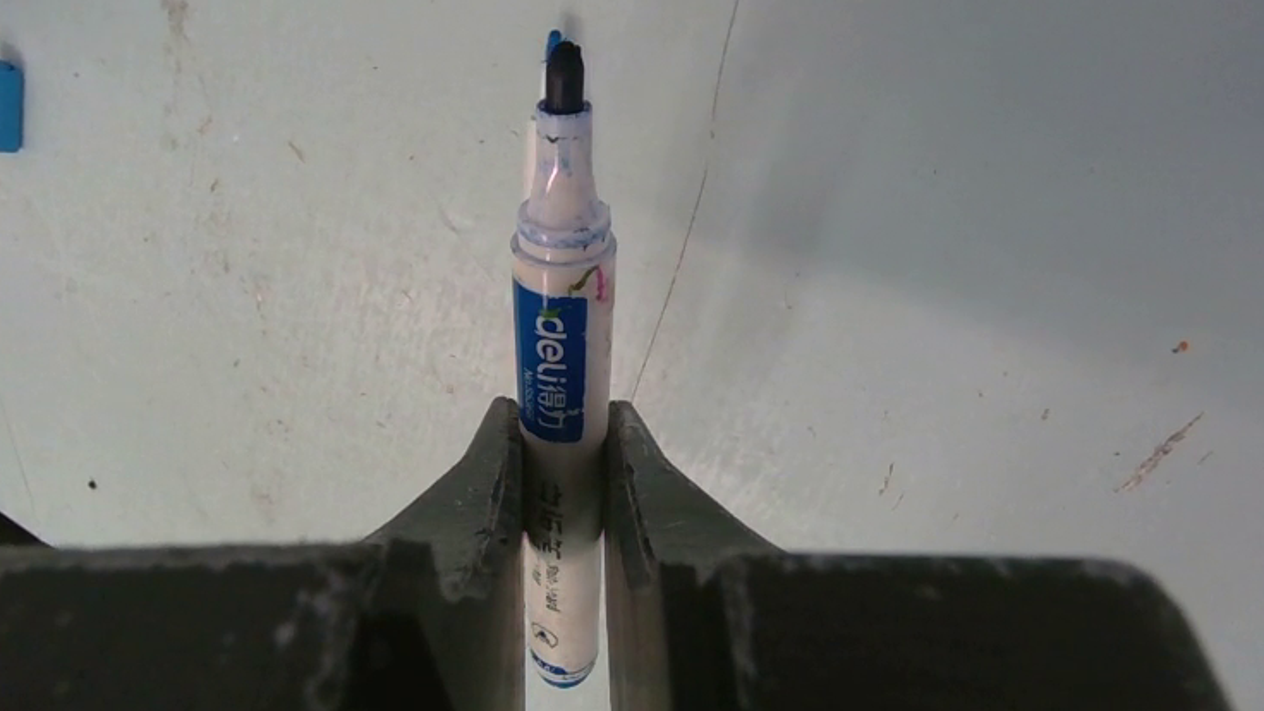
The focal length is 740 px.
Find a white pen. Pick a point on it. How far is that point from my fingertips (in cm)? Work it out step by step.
Where the fingertips would meet: at (567, 416), depth ≈ 14.9 cm
White pen: at (562, 244), depth ≈ 9.9 cm
Ahead = object depth − fingertip depth = 9.9 − 14.9 = -5.0 cm
Right of the fingertips ≈ 0.0 cm
Down from the fingertips ≈ -2.9 cm
Distance = √(ahead² + right² + down²) = √((-5.0)² + 0.0² + (-2.9)²) = 5.8 cm
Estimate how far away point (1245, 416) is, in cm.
15.0
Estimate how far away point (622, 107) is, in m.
0.178
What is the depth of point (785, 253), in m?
0.175
